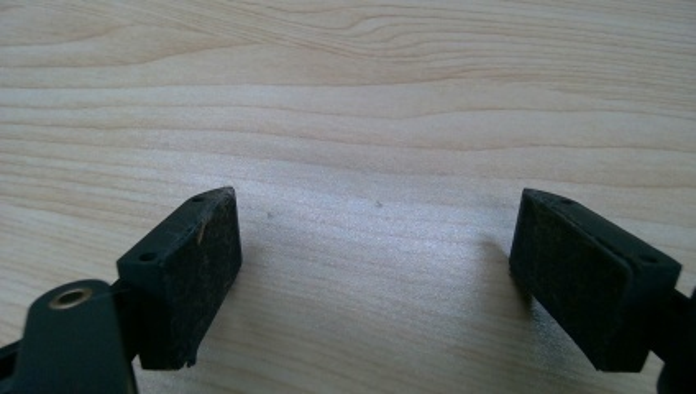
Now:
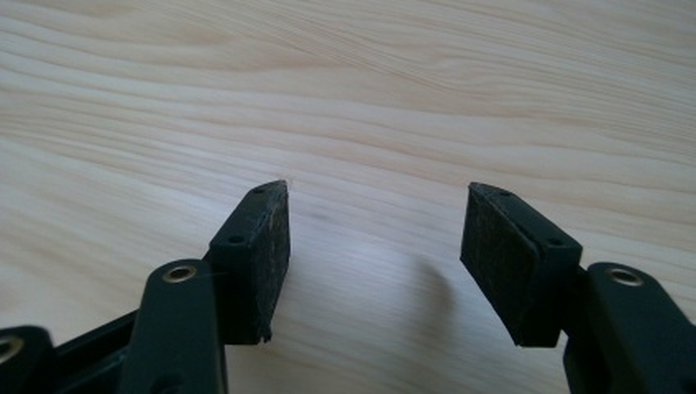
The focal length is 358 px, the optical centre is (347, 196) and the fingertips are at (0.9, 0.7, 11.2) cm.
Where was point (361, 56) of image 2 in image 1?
[267, 30]
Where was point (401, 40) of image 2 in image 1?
[315, 5]
